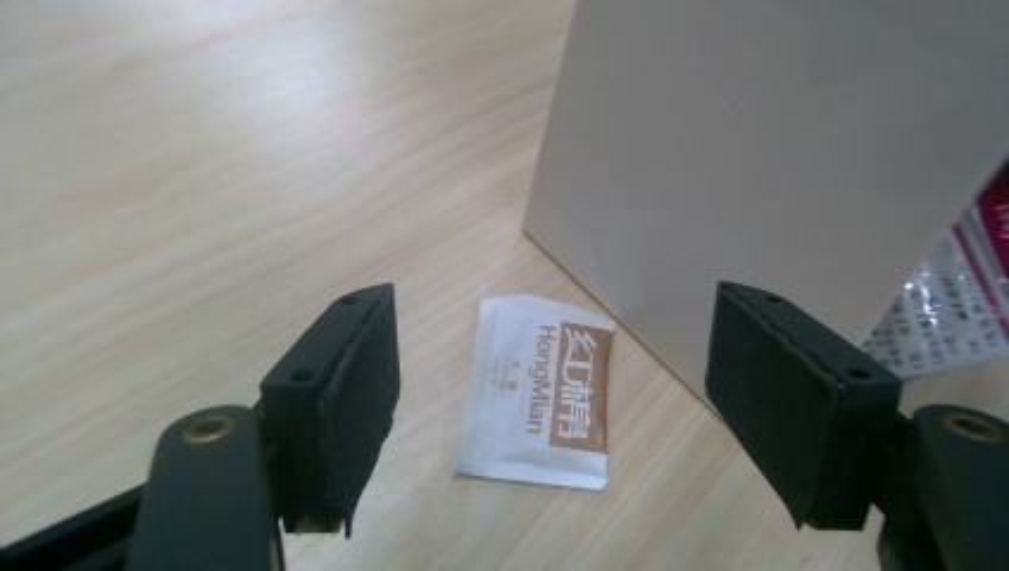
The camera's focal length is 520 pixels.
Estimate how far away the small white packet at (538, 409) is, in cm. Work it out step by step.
Actual span ≈ 6.3 cm
Endpoints: (530, 482), (551, 302)
Apparent span = √((551 - 530)² + (482 - 302)²) = 181 px
Depth = focal length · actual span / apparent span = 520 · 6.3 / 181 = 18.1 cm
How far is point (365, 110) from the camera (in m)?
0.242
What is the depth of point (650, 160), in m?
0.148
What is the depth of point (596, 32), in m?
0.141
